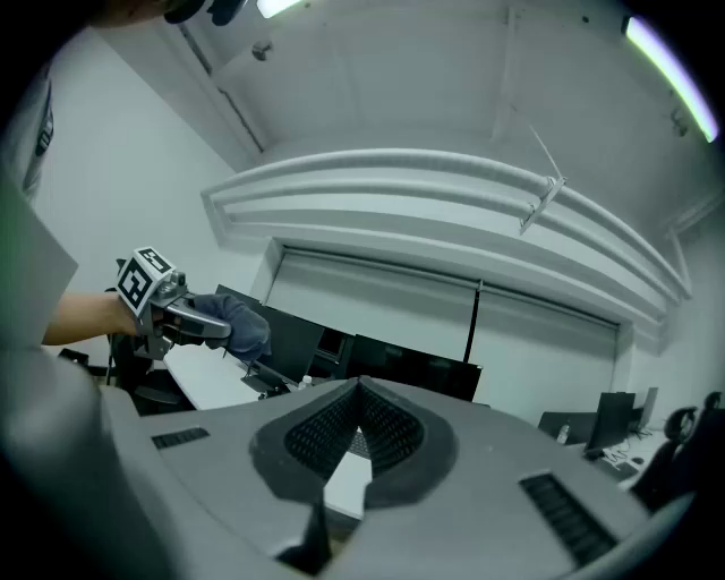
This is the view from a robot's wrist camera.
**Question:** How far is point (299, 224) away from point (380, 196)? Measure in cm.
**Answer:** 74.9 cm

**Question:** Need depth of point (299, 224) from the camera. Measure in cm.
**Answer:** 142.5 cm

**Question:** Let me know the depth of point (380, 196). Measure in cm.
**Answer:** 115.0 cm

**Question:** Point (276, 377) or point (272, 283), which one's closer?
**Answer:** Point (276, 377)

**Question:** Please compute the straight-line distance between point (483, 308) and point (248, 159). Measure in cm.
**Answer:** 323.4 cm

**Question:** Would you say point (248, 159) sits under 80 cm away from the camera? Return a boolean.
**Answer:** False

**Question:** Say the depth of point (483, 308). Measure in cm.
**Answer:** 107.5 cm

